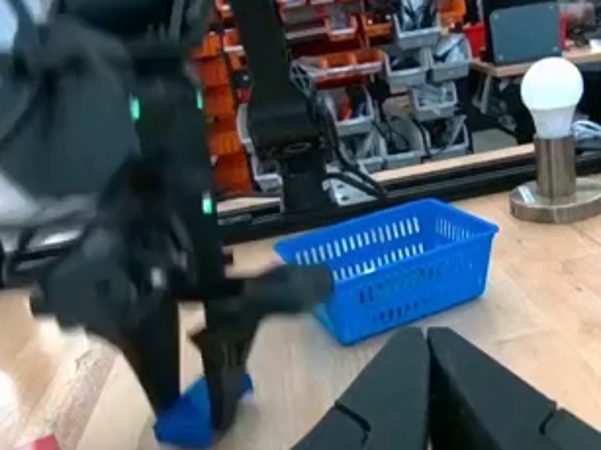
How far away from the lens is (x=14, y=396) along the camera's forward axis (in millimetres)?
497

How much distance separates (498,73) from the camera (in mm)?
2086

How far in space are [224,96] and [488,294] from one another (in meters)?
2.16

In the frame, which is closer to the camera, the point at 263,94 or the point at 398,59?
the point at 263,94

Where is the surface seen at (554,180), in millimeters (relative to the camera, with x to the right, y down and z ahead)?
(256, -44, 619)

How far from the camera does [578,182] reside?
0.65 meters

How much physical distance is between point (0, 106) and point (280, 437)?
23.4 centimetres

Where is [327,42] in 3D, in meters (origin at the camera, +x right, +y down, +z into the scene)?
(0.100, -0.629, 2.209)

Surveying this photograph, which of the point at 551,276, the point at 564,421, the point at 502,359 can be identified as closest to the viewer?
the point at 564,421

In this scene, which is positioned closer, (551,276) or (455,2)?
(551,276)

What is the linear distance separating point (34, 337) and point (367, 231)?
0.31 meters

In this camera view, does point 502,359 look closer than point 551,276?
Yes

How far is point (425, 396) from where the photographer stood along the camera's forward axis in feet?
0.25

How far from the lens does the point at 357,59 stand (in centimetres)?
219.6

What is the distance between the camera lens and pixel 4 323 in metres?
0.63

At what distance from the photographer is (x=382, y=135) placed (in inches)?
87.28

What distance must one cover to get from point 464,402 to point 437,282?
40.3cm

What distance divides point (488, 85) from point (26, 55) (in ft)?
7.04

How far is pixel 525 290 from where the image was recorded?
1.610 feet

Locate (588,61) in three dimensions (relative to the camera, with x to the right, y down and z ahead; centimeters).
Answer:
(95.0, -54.0, 202.5)

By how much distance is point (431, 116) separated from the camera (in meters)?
2.16

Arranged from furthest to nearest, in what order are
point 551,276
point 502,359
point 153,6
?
point 551,276, point 502,359, point 153,6

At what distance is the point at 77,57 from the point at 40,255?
0.53 meters
